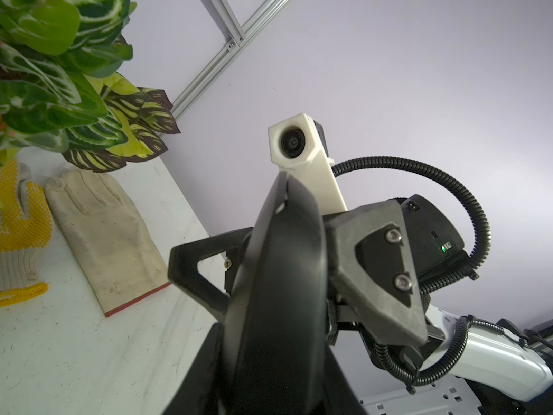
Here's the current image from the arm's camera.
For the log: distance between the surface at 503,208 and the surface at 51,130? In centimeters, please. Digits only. 81.0
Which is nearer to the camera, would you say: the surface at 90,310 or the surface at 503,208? surface at 90,310
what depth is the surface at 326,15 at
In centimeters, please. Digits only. 61.7
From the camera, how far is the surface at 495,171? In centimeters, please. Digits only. 57.4
